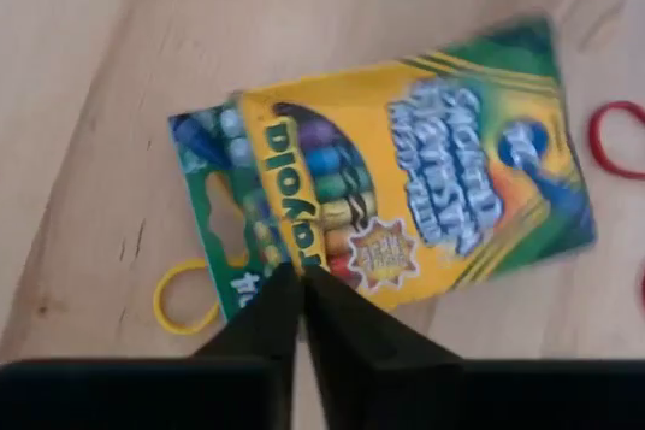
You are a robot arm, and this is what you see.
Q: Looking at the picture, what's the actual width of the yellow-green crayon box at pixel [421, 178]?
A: approx. 0.093 m
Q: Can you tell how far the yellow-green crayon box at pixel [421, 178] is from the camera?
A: approx. 0.114 m
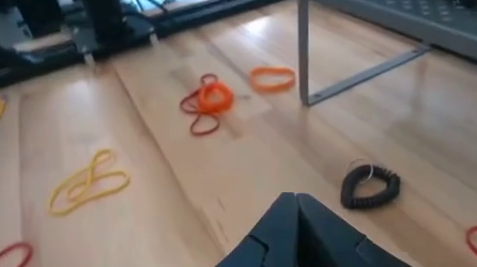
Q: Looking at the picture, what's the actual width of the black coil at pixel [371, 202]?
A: approx. 0.046 m
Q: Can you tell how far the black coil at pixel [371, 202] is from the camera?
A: approx. 0.277 m
